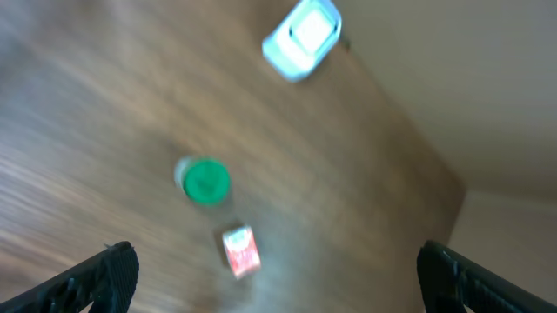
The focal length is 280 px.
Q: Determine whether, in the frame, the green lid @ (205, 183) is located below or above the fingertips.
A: Above
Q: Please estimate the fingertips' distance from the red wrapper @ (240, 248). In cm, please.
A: Approx. 42.8 cm
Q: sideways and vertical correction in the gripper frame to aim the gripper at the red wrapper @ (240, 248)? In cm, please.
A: 6.8 cm to the left and 29.1 cm down
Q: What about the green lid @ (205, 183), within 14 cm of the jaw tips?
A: No
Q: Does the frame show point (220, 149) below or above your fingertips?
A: Above
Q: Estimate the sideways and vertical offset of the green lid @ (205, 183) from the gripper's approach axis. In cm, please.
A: 10.5 cm to the left and 14.1 cm down
